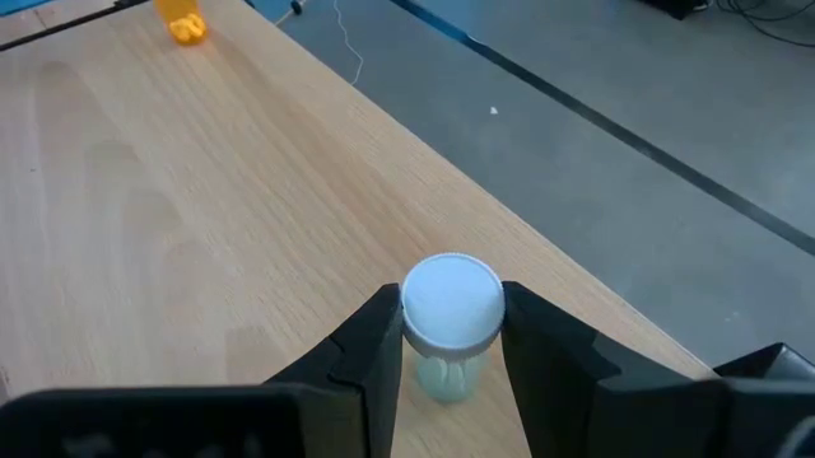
[INFO] the orange bottle horizontal side vs hand: Left.
[INFO] measured fingertip distance to the white cap: 10 millimetres.
[INFO] TCP to the orange bottle along tool axis: 187 millimetres.
